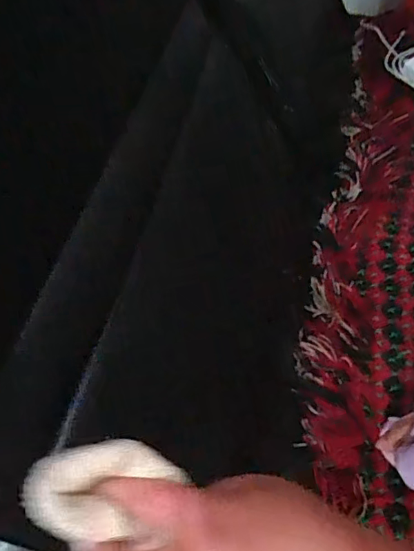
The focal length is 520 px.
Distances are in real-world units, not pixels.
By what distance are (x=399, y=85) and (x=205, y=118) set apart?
1.294 ft

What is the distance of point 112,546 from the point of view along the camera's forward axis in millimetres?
272

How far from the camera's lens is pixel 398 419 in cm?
55.2

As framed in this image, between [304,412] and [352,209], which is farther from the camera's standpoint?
[352,209]

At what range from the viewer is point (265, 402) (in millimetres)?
594

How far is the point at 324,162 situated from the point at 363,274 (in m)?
0.249

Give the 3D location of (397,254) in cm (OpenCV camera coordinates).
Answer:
(26.4, -2.9, 69.6)

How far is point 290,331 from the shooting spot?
0.678m

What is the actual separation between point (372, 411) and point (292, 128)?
437 millimetres

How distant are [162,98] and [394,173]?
0.368 m

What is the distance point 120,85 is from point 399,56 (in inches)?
22.05

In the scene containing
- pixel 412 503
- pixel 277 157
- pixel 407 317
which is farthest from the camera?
pixel 277 157

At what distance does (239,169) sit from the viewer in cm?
80.1

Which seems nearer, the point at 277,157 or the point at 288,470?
the point at 288,470

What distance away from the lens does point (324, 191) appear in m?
0.879

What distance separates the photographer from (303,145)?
2.671 feet

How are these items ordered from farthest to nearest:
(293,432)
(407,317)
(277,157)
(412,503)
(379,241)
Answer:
1. (277,157)
2. (379,241)
3. (407,317)
4. (293,432)
5. (412,503)

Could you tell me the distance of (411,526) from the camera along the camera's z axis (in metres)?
0.503

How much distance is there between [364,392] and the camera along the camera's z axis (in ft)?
1.949

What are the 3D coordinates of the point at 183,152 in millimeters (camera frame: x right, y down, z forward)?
(-32, -175, 742)

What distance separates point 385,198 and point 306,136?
16.1cm

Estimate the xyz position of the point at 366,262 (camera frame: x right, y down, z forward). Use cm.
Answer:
(21.8, -1.8, 69.4)

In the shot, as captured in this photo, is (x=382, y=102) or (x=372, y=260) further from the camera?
(x=382, y=102)
